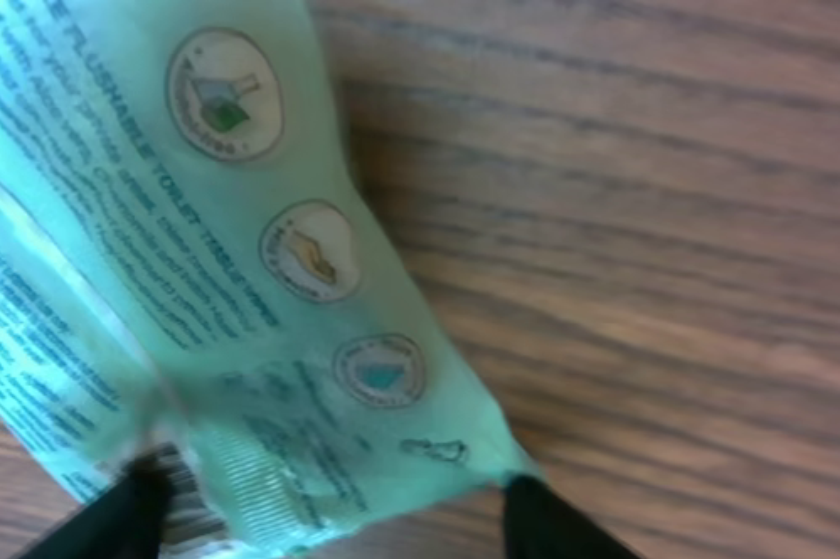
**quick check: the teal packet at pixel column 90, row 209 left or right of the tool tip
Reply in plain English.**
To grasp the teal packet at pixel column 90, row 209, the jaws have to slide left.

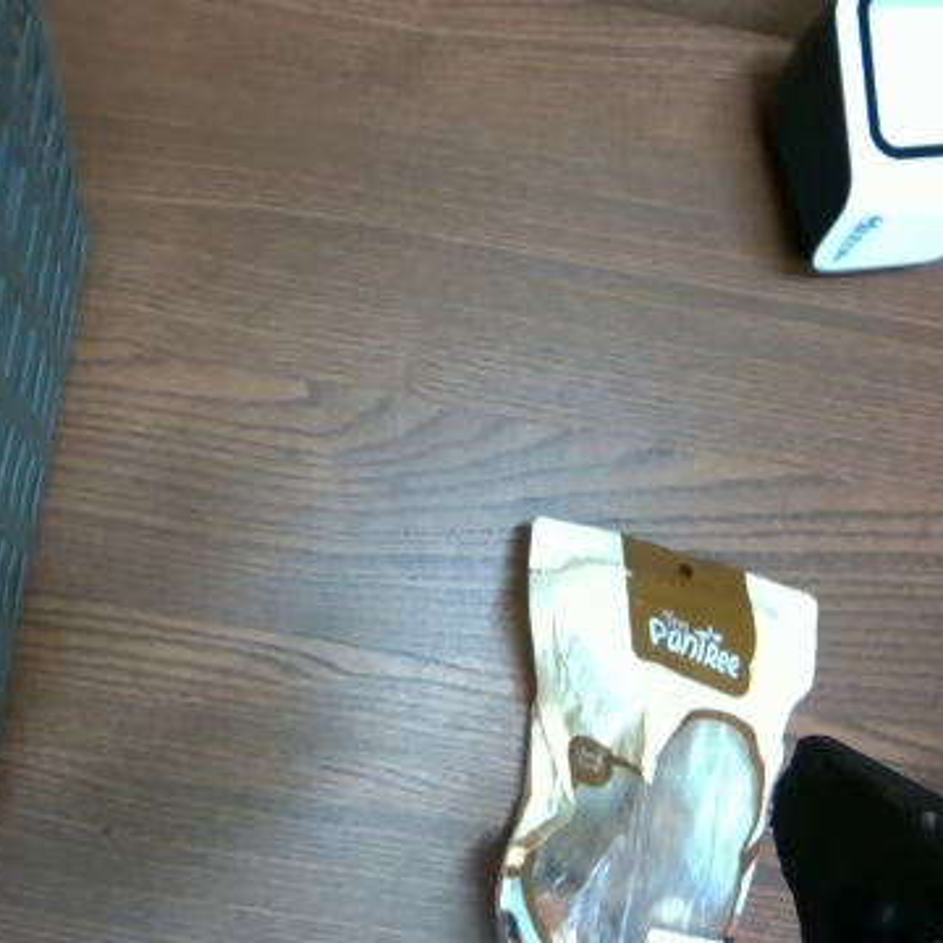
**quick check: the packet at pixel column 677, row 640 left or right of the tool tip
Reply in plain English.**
To grasp the packet at pixel column 677, row 640, the jaws have to slide right.

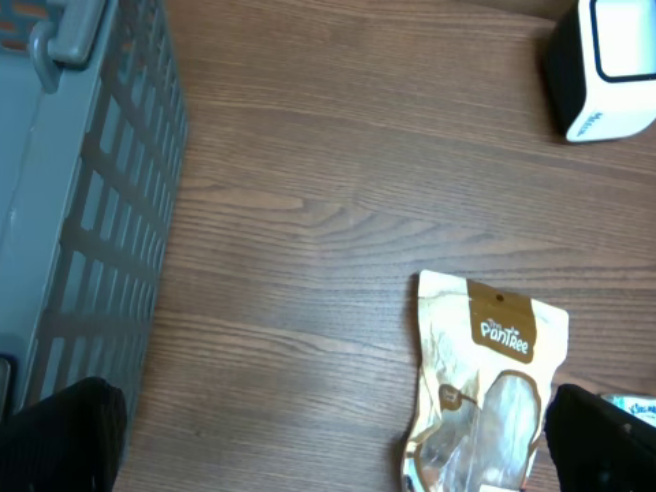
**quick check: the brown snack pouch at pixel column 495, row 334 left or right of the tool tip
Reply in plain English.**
To grasp the brown snack pouch at pixel column 495, row 334, the jaws have to slide right.

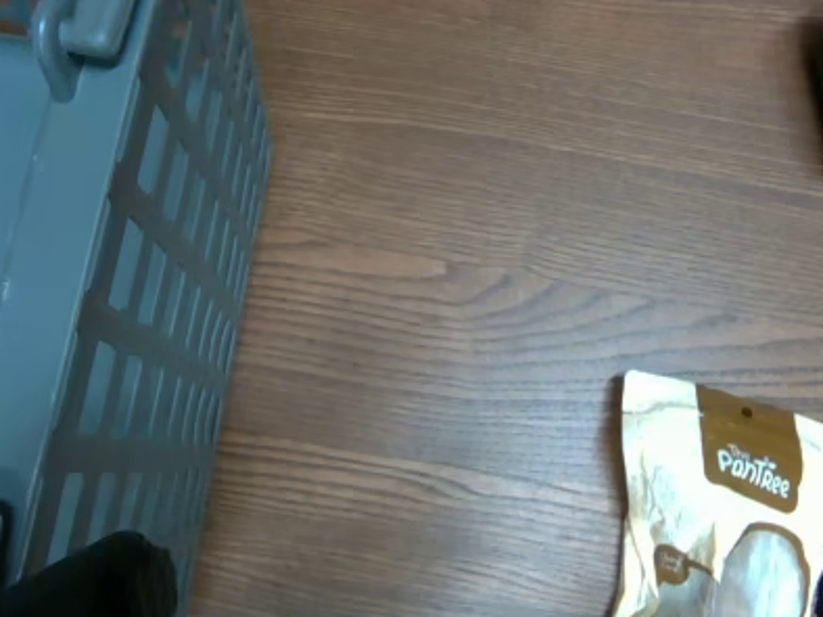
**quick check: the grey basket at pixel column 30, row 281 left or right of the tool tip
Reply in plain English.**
To grasp the grey basket at pixel column 30, row 281, the jaws have to slide left.

